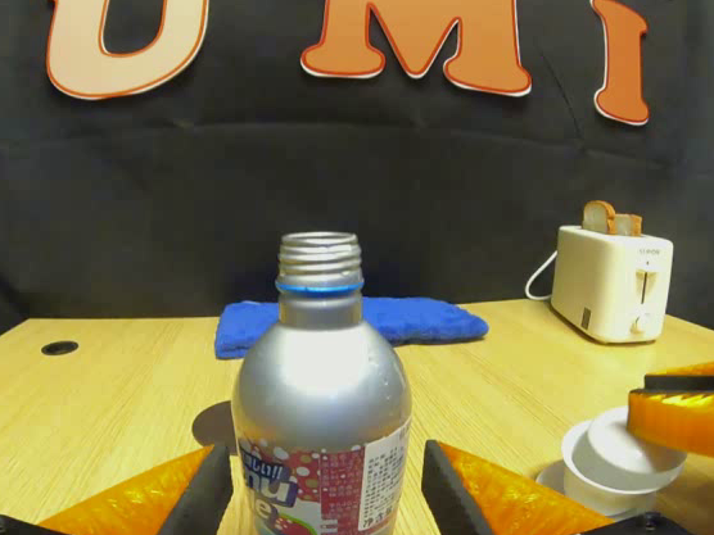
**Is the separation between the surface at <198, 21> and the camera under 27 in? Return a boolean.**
True

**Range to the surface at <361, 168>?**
Estimated at 21.3 in.

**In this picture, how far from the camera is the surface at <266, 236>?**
Its depth is about 21.2 in.

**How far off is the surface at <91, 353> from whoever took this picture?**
The depth is 15.7 in.

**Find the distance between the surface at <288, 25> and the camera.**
It's about 17.7 in away.

